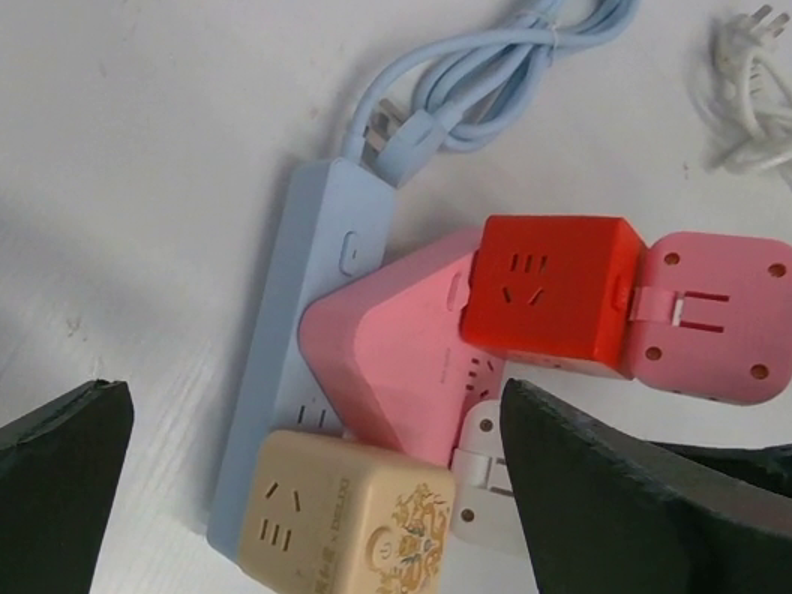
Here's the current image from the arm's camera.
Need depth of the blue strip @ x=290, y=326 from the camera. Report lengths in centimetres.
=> 26.9 centimetres.
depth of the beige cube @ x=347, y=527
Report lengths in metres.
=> 0.217 metres.
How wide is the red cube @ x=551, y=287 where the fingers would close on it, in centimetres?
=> About 6.5 centimetres, judging by the image.
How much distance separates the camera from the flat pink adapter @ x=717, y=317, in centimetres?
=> Roughly 24.8 centimetres from the viewpoint.
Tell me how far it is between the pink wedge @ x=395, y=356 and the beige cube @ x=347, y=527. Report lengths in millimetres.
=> About 73 millimetres apart.
